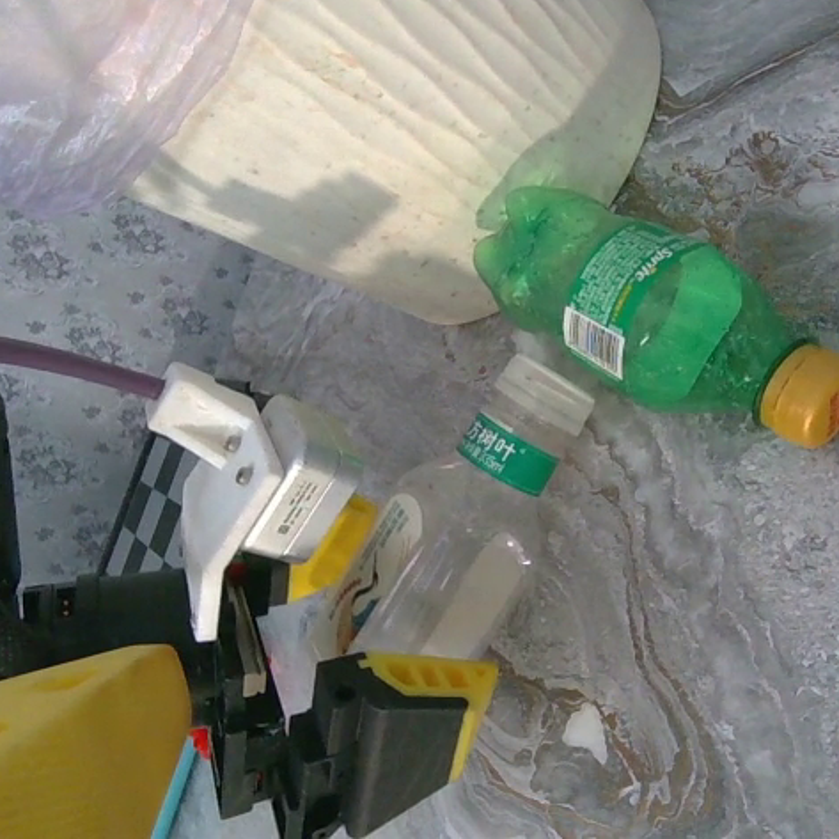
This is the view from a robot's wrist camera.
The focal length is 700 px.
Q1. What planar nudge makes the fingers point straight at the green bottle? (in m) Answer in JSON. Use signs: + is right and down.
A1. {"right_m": 0.049, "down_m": 0.000}

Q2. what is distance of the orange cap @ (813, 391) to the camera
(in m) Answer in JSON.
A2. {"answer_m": 0.203}

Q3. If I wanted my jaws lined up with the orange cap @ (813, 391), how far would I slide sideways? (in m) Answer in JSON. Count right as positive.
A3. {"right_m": 0.085}

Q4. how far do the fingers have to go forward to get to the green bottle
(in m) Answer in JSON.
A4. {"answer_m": 0.147}

